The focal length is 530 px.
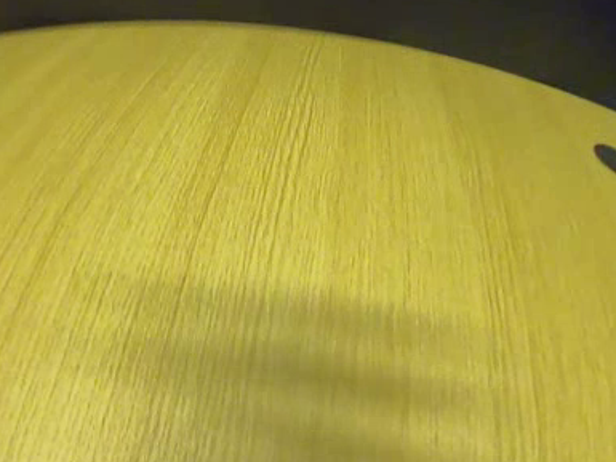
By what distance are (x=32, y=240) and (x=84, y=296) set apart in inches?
2.16

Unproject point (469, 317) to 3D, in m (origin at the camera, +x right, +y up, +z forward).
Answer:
(0.082, -0.045, 0.247)

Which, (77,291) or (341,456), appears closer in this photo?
(341,456)

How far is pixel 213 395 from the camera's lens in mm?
194

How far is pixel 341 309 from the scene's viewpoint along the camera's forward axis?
236mm

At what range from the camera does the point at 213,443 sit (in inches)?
7.03

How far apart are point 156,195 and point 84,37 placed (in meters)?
0.296

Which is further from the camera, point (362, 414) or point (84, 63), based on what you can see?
point (84, 63)

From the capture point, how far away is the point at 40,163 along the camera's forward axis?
29.0cm

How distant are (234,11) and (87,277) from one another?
42.8cm

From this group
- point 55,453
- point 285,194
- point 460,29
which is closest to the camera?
point 55,453

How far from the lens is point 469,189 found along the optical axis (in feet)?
1.073

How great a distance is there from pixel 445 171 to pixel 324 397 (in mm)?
202

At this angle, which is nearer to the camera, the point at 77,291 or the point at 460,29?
the point at 77,291

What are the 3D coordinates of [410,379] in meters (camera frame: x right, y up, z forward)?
(0.046, -0.072, 0.214)

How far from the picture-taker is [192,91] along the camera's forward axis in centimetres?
36.7

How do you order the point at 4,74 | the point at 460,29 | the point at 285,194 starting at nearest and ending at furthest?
the point at 285,194
the point at 4,74
the point at 460,29

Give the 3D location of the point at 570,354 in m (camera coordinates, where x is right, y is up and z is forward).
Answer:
(0.141, -0.064, 0.243)

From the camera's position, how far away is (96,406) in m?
0.182

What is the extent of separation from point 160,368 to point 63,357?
4.4 centimetres

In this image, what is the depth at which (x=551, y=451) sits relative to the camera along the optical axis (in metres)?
0.199

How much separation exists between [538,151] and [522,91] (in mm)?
128

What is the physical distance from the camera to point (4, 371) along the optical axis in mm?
187
